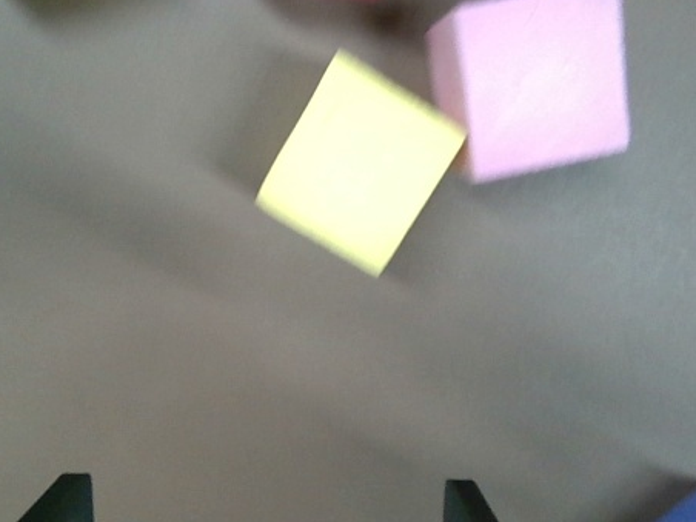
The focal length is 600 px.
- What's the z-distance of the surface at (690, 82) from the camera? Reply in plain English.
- The depth is 28.9 centimetres.
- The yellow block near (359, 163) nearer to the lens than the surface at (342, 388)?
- Yep.
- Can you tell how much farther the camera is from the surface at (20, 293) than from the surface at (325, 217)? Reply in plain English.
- 5.9 centimetres, approximately.
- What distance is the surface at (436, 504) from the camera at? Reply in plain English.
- It's roughly 33.8 centimetres from the lens.
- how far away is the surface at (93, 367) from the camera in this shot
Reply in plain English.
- About 30.5 centimetres from the camera.
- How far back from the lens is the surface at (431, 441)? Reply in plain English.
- 32.8 centimetres from the camera.
